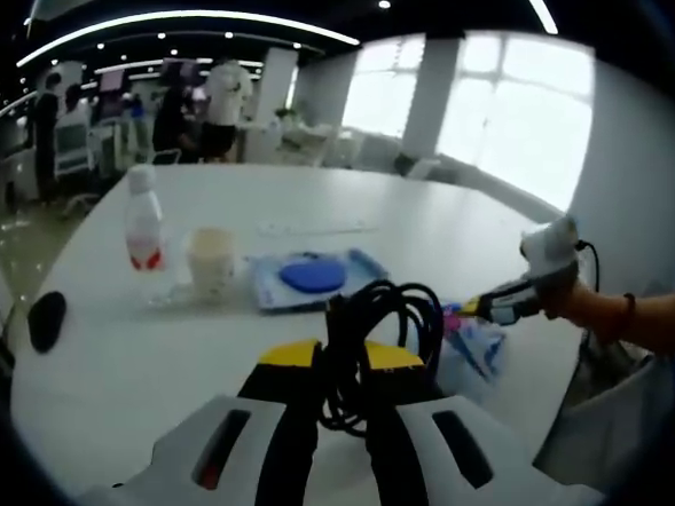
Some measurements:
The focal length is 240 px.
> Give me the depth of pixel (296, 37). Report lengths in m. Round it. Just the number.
3.55
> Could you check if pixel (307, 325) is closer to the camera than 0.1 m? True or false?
False.
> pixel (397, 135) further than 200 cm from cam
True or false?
True.
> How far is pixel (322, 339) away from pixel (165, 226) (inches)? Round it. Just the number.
15
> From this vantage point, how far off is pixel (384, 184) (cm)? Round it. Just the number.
105
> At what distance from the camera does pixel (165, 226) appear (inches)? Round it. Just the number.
16
